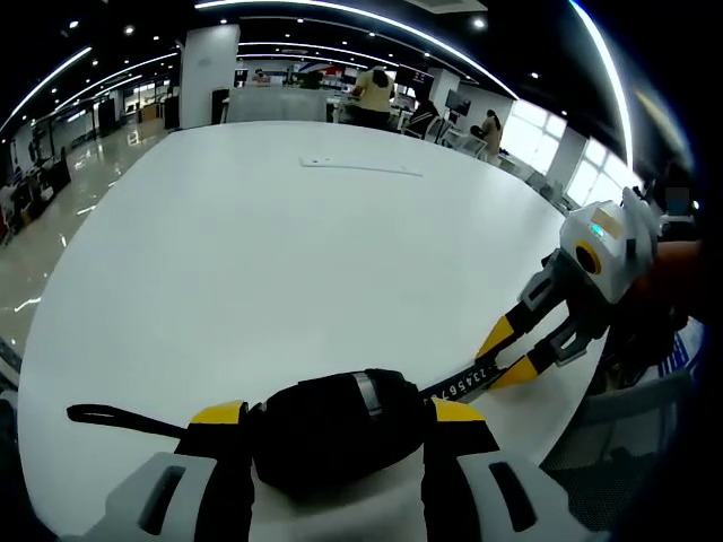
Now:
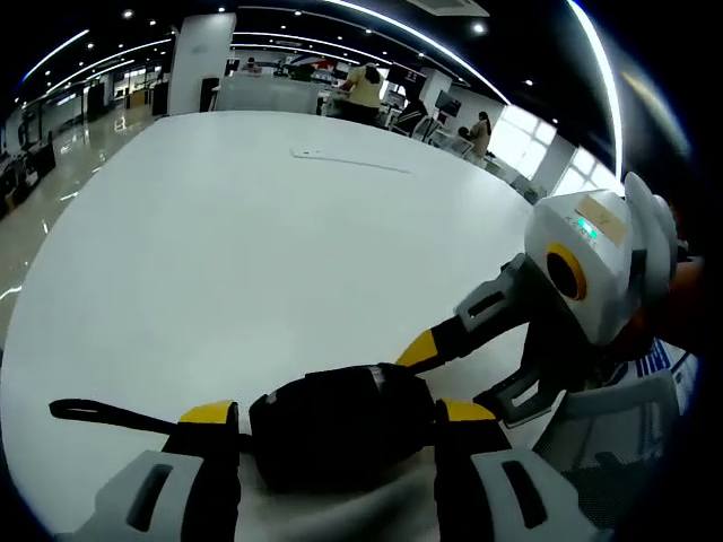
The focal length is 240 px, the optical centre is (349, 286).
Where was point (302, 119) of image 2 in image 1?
[312, 127]
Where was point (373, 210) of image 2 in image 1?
[386, 213]
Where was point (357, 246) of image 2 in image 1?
[371, 250]
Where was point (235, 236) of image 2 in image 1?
[250, 244]
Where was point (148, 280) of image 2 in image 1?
[166, 289]
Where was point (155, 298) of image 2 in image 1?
[172, 306]
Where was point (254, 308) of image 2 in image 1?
[269, 313]
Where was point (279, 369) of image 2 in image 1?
[293, 372]
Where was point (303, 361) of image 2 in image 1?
[317, 364]
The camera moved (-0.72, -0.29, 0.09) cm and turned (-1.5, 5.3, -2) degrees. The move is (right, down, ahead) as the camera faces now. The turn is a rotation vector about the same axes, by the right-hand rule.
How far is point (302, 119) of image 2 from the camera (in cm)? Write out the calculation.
In image 1: (312, 127)
Lens distortion: too large to triangulate
Estimated depth ≈ 62.4 cm
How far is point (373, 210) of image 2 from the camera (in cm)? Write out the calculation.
In image 1: (386, 213)
Lens distortion: small
Without the rotation = (386, 213) rotated by (1.5, -5.3, 2) degrees = (366, 208)
Disparity in x = 366 − 373 = -7 px, too small to triangulate
Estimated depth ≈ 31.9 cm
